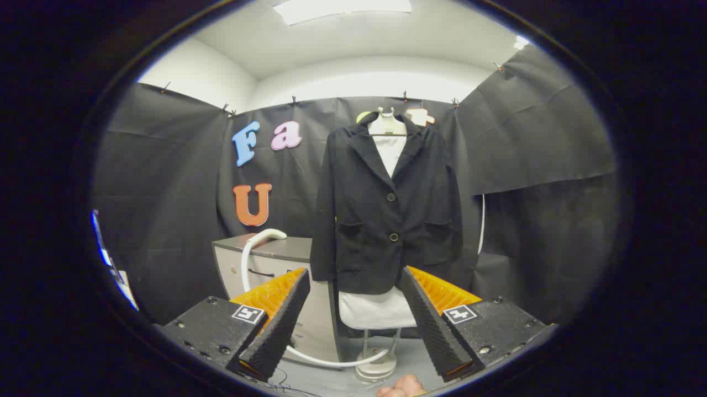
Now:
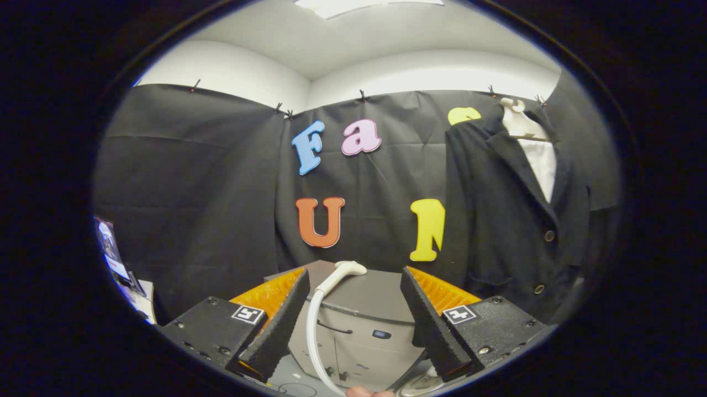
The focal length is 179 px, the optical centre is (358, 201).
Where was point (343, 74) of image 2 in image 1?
[286, 75]
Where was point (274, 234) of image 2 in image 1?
[218, 217]
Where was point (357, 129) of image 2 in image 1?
[284, 129]
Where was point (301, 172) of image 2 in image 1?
[238, 163]
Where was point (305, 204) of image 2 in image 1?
[240, 190]
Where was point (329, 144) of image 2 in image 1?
[262, 141]
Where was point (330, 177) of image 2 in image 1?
[260, 167]
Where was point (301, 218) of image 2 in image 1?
[237, 201]
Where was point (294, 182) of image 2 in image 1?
[232, 172]
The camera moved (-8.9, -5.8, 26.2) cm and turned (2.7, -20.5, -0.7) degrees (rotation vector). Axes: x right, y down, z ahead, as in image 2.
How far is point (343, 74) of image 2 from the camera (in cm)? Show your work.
Same point in image 1: (286, 75)
Lens distortion: too large to triangulate
Depth by eye ≈ 127.9 cm
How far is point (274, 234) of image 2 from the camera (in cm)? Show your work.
Same point in image 1: (218, 217)
Lens distortion: too large to triangulate
Depth by eye ≈ 95.4 cm
